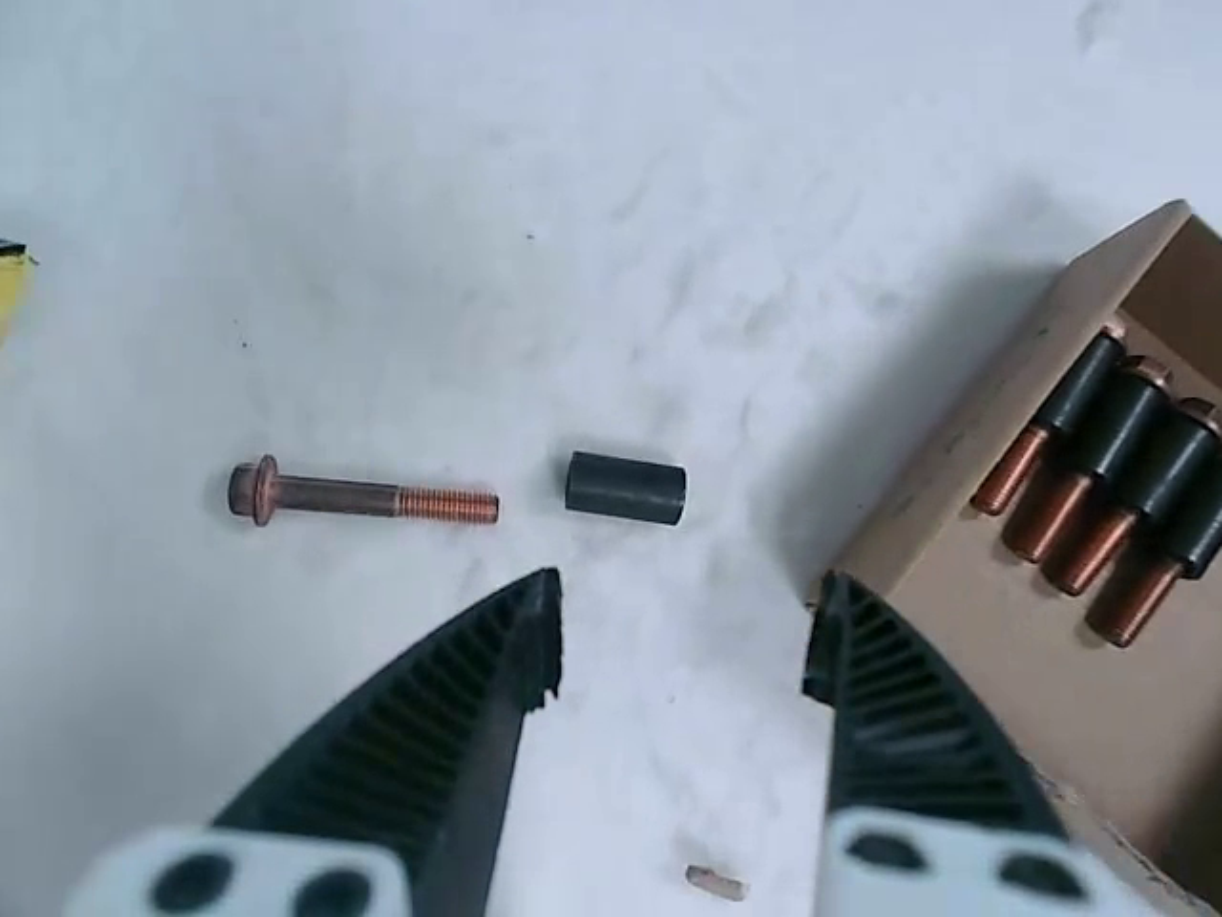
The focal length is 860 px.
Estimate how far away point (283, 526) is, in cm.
25.4
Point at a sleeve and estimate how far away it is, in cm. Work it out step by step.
Pixel: (627, 486)
Edge pixels: (566, 479), (684, 497)
Apparent size = sqrt((684 - 566)**2 + (497 - 479)**2) = 119 px
True size ~ 3.5 cm
Distance from the camera = focal length * true size / apparent size = 860 * 3.5 / 119 = 25.3 cm
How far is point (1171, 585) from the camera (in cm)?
26.1
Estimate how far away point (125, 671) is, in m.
0.245
